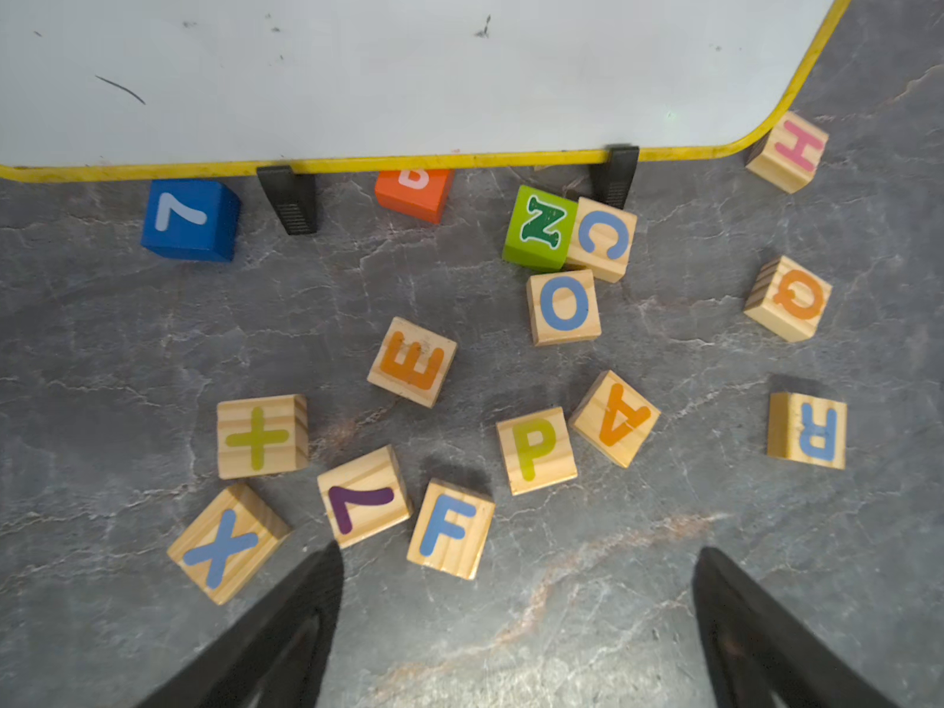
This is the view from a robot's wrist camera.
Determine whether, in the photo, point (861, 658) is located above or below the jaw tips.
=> below
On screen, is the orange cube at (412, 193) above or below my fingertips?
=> above
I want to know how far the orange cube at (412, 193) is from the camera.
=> 183 millimetres
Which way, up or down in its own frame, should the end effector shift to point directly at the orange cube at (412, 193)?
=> up
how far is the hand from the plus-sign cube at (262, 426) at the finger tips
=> 122 millimetres
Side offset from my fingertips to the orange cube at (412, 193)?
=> left by 42 millimetres
